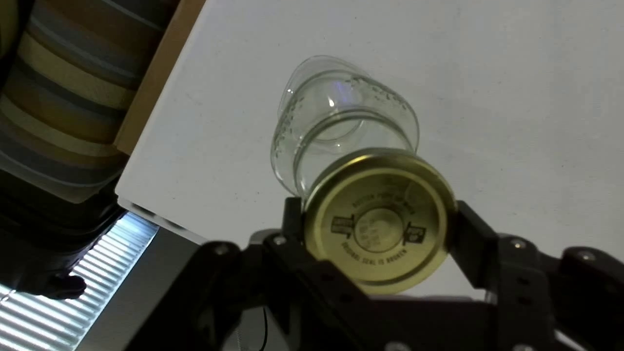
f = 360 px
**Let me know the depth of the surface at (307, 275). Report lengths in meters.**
about 0.095 m

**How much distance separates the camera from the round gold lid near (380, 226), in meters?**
about 0.146 m

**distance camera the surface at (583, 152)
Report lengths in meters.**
about 0.363 m

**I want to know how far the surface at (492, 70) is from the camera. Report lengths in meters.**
about 0.330 m

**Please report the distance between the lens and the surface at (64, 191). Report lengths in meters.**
about 0.431 m

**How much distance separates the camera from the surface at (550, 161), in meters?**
about 0.366 m

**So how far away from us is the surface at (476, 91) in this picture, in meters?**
about 0.337 m

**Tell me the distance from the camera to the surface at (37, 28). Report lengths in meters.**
about 0.349 m

